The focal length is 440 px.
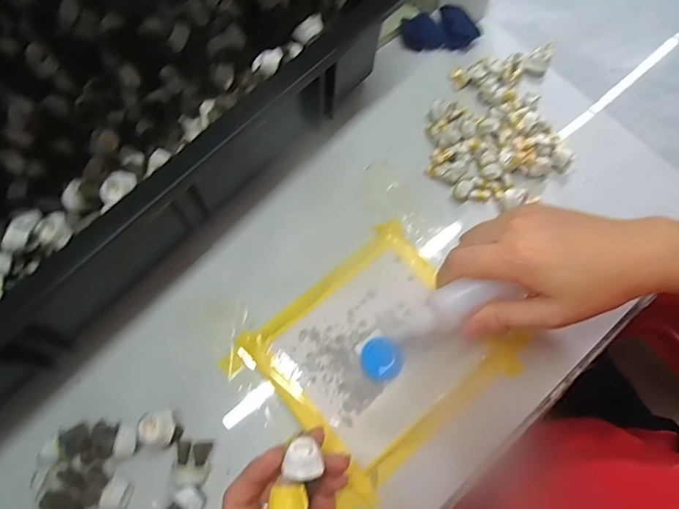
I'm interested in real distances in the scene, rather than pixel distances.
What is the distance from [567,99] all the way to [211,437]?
426 millimetres

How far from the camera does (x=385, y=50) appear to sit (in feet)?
1.387

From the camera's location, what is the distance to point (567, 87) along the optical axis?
0.420 m

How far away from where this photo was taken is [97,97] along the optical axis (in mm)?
336

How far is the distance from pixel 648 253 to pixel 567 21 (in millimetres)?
303

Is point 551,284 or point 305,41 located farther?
point 305,41

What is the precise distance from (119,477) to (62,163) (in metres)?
0.228

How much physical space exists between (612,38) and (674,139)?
0.403ft

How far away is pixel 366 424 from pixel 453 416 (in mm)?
63

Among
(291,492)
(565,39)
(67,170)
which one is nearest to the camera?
(291,492)

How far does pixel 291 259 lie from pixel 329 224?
0.043 m

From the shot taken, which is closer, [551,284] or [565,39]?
[551,284]

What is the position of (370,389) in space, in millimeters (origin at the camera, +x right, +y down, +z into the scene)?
(22, 96, 316)

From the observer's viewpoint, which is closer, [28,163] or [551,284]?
[551,284]

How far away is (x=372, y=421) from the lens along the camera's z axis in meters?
0.308

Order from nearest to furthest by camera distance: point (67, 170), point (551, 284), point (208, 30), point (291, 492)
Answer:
1. point (291, 492)
2. point (551, 284)
3. point (67, 170)
4. point (208, 30)

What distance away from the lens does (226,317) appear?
334 mm

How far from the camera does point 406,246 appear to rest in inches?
13.76

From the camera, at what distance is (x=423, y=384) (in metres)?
0.318

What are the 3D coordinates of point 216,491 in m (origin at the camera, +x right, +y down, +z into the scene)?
(-0.080, 0.153, 0.288)

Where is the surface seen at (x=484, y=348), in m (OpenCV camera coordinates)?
(0.105, 0.069, 0.324)

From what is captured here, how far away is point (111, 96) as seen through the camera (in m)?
0.341

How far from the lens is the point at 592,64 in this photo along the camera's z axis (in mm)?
429
